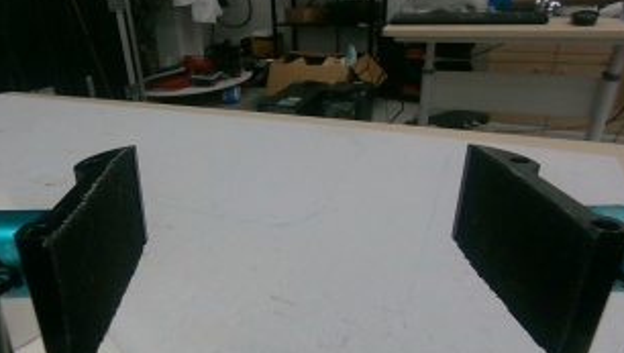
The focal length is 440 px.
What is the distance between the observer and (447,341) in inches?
7.84

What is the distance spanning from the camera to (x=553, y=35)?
3.964ft

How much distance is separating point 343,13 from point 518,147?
278.7 centimetres

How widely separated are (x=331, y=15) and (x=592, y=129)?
1865 millimetres

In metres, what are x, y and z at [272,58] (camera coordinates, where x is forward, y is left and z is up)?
(3.431, 0.313, 0.905)

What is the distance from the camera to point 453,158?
0.383m

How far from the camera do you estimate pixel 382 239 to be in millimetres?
273

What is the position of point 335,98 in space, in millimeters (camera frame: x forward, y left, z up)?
(1781, -87, 303)

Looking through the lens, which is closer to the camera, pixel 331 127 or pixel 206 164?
pixel 206 164

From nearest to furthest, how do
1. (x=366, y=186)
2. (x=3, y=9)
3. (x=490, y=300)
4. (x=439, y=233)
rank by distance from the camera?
(x=490, y=300), (x=439, y=233), (x=366, y=186), (x=3, y=9)

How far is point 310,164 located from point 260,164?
4.3cm

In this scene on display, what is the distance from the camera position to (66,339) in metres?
0.067

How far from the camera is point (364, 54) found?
280.8 cm

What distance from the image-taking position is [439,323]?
21.0 cm

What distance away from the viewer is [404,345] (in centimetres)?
19.6

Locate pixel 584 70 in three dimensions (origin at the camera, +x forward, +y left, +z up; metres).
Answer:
(1.949, -1.102, 0.430)

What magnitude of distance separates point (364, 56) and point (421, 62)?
31.9 centimetres

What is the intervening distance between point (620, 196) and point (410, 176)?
136 mm

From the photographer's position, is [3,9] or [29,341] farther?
[3,9]

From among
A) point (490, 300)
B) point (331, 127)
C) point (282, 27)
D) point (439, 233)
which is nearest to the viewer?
point (490, 300)

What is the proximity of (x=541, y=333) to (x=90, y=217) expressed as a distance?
85 millimetres

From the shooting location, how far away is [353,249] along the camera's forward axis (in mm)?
262

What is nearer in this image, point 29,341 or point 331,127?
point 29,341
